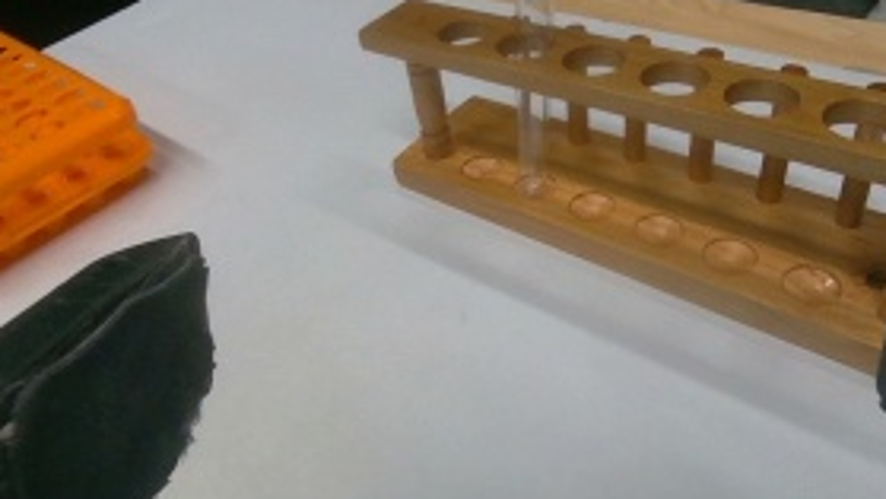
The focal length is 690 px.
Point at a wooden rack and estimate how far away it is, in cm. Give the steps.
Position in the image: (779, 252)
Edges: (658, 284), (716, 53)
Span in pixels = √((716 − 658)² + (284 − 53)²) = 238 px
Real span ≈ 9.0 cm
Depth = focal length × real span / span in pixels = 690 × 9.0 / 238 = 26.1 cm
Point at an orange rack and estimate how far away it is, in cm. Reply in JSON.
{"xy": [11, 141], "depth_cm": 34.6}
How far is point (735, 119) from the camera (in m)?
0.212
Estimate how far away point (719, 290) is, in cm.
25.5
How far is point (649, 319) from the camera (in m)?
0.265
